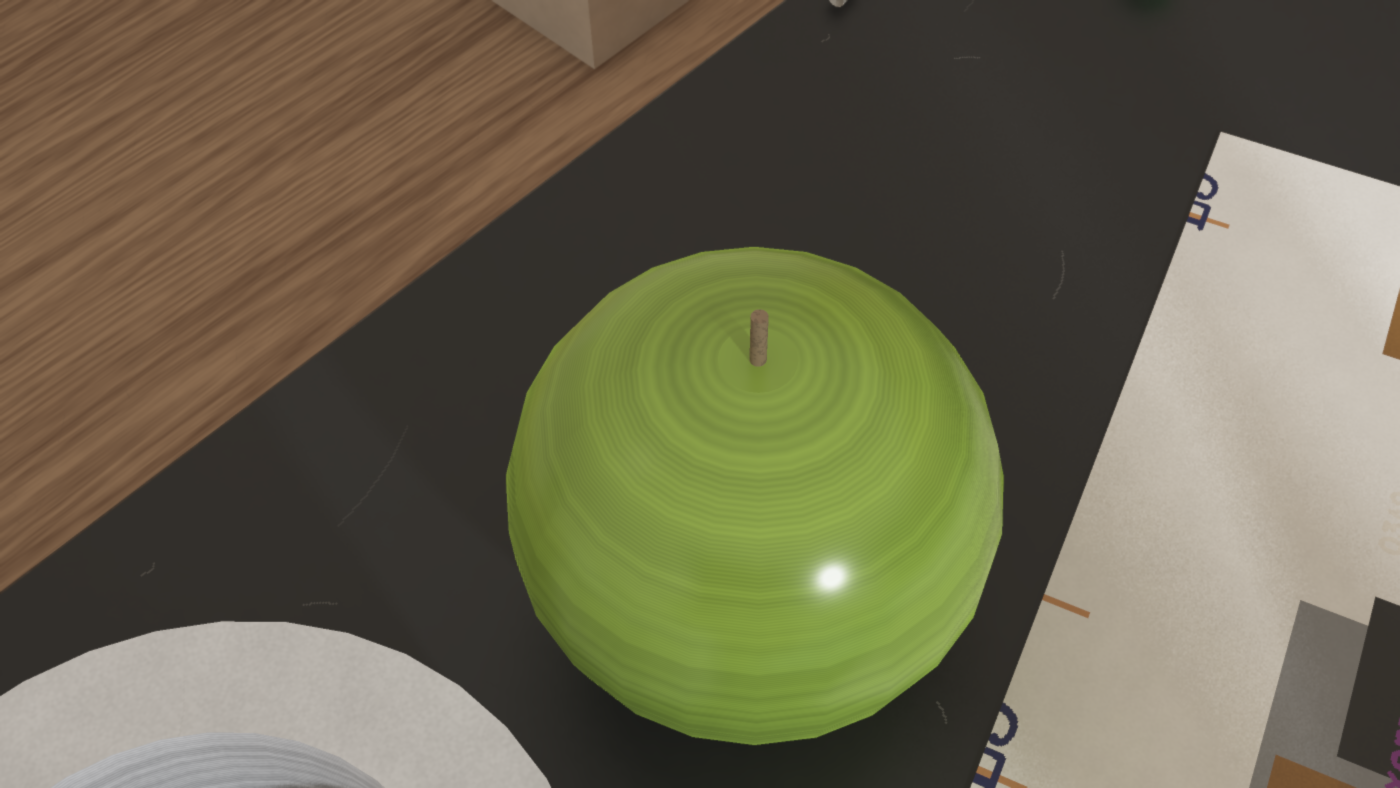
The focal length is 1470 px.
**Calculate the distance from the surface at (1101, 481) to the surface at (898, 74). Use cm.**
approx. 11.8 centimeters

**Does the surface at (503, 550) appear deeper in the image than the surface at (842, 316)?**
yes

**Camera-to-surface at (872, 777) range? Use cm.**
approx. 25.3 centimeters

